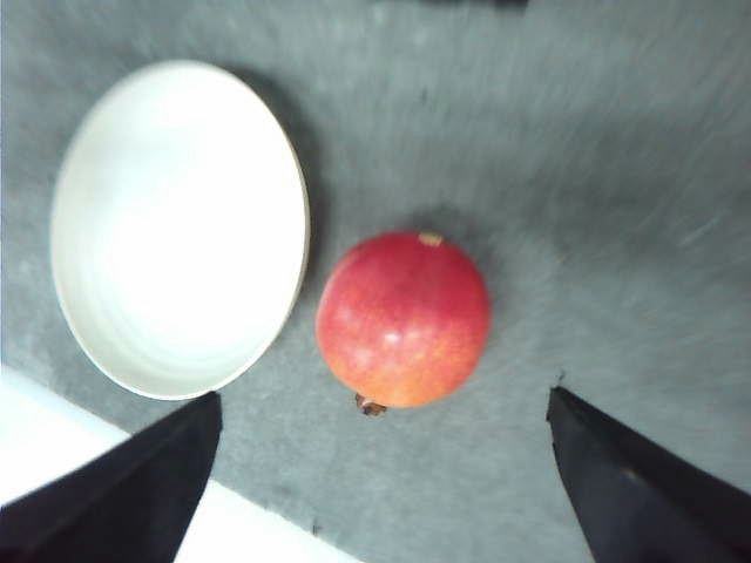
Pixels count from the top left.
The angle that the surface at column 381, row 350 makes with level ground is 17°.
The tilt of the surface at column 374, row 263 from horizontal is 34°.
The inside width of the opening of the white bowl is 19 centimetres.
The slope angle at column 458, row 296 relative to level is 56°.
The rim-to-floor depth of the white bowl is 2 centimetres.
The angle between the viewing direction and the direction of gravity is 25°.
